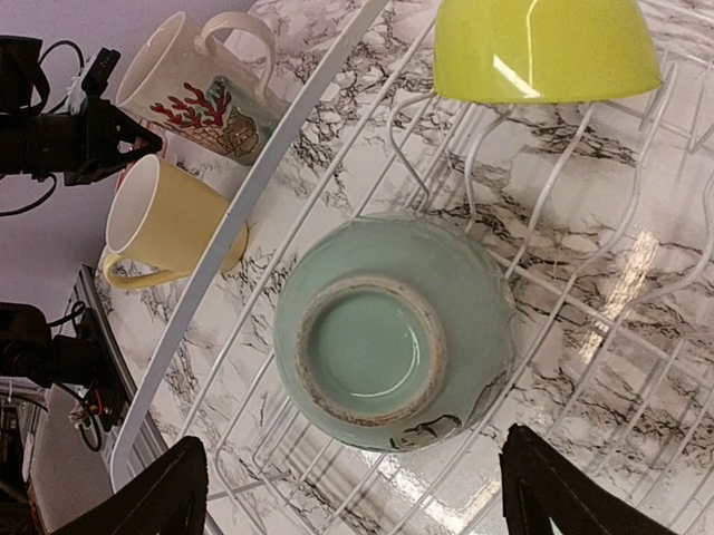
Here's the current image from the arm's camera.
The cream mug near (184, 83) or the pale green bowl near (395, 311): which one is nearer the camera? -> The pale green bowl
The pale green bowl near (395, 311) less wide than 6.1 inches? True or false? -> True
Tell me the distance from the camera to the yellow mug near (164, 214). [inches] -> 9.5 inches
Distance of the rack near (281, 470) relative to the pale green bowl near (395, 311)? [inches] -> 7.3 inches
